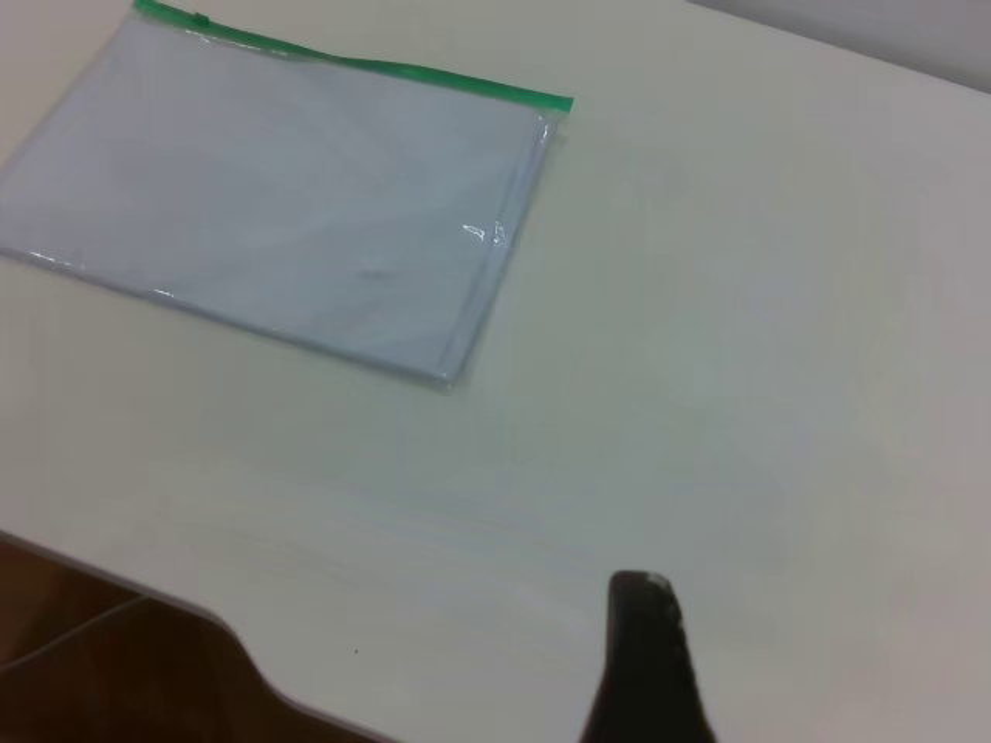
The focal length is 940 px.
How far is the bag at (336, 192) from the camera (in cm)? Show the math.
Physical size ≈ 31.0 cm
Edge pixels: (55, 108), (513, 245)
Apparent size = √((513 − 55)² + (245 − 108)²) = 478 px
Depth = focal length × physical size ÷ apparent size = 940 × 31.0 ÷ 478 = 61.0 cm
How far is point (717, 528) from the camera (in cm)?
49.8
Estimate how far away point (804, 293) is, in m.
0.582
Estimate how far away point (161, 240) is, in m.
0.567
